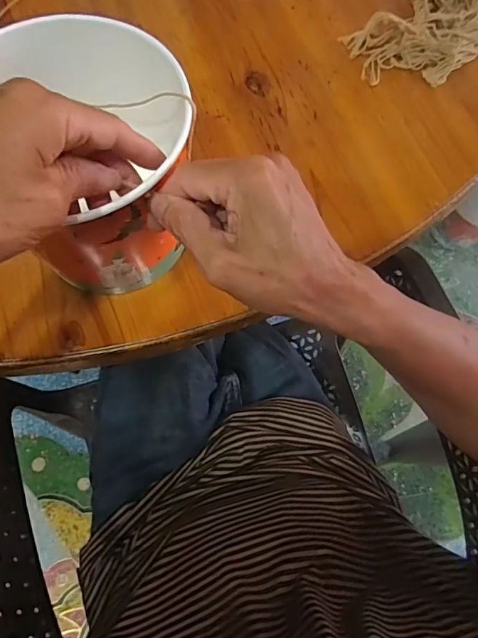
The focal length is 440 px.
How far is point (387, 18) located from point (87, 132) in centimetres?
38.6

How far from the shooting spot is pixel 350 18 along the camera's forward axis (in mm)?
492

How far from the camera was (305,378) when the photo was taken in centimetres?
52.1

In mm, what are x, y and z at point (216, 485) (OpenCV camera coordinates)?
(-21, 159, 414)

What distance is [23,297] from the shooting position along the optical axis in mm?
380

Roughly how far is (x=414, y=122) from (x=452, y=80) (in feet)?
0.243

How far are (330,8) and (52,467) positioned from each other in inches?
41.62

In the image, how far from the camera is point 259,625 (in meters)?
0.277

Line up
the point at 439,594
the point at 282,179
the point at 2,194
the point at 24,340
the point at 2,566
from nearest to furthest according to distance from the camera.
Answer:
the point at 2,194
the point at 282,179
the point at 439,594
the point at 24,340
the point at 2,566

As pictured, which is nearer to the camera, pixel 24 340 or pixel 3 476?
pixel 24 340

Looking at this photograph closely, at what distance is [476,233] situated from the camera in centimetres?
117.5

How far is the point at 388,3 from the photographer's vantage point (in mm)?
498

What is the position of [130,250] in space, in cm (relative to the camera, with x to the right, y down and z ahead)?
(-10.0, -6.3, 40.9)

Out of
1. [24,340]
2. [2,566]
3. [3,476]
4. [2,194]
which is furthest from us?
[3,476]

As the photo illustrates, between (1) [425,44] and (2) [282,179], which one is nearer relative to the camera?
(2) [282,179]

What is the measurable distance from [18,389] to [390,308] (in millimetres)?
501

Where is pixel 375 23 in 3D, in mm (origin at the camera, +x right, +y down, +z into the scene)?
(141, -304, 454)

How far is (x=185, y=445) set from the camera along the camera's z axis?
42.1 centimetres

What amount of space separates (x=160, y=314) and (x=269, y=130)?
21.8 cm

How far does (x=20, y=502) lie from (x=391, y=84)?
58.9cm

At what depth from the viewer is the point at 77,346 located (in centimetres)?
36.1

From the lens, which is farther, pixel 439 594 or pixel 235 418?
pixel 235 418

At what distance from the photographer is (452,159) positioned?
42.5cm
